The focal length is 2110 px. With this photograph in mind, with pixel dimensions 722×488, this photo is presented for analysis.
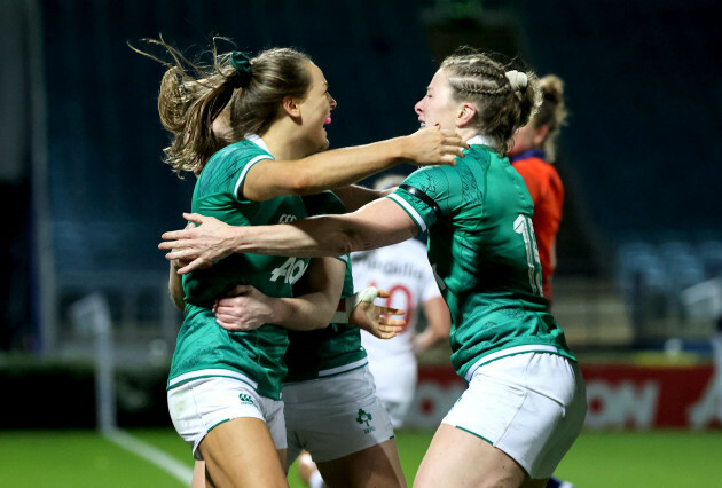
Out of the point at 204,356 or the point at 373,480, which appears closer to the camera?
the point at 204,356

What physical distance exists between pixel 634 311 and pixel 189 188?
1417 centimetres

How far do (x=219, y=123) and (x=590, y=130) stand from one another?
40.8 m

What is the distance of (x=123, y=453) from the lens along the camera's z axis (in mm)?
22281

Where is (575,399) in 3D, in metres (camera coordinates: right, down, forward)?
(0.71, 0.51, 6.98)

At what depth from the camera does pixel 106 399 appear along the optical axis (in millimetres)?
27109

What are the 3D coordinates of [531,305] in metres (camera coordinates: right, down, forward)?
(0.56, 0.20, 6.98)

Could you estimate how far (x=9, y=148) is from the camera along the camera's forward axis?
41500 mm

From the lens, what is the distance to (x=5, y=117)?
4181 centimetres

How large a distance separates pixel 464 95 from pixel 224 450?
1567 millimetres

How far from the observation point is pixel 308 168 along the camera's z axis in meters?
6.38

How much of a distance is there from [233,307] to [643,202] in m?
38.3

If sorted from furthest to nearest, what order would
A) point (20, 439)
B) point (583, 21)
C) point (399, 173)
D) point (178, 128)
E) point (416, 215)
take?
point (583, 21) → point (399, 173) → point (20, 439) → point (178, 128) → point (416, 215)

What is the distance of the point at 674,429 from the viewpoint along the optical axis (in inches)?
1057

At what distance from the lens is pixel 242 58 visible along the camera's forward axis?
7160 mm

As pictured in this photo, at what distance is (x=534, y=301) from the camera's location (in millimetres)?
7043

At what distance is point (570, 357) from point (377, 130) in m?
37.8

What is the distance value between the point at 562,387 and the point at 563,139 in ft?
129

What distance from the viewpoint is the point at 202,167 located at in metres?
7.84

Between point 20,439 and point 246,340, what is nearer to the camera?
point 246,340

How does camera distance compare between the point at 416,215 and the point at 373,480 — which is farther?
the point at 373,480

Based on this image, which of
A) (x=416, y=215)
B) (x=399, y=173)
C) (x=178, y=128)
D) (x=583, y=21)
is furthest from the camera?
(x=583, y=21)

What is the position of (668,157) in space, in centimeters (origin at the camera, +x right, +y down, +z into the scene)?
(692, -194, 4734)
